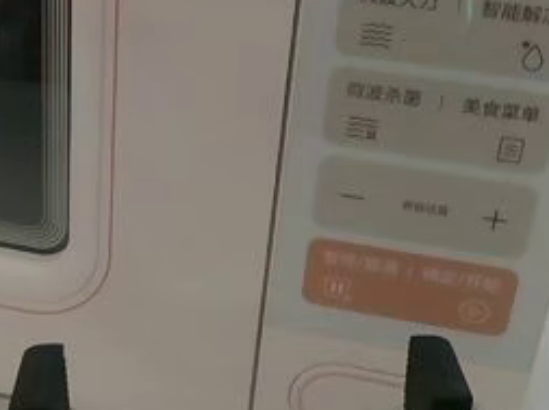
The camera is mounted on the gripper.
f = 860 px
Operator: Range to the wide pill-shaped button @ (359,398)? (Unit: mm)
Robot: Around 263 millimeters
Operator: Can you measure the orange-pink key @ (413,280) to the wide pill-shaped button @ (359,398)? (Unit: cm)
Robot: Around 4.6 centimeters
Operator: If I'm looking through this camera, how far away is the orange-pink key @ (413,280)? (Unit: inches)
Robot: Around 9.6 inches
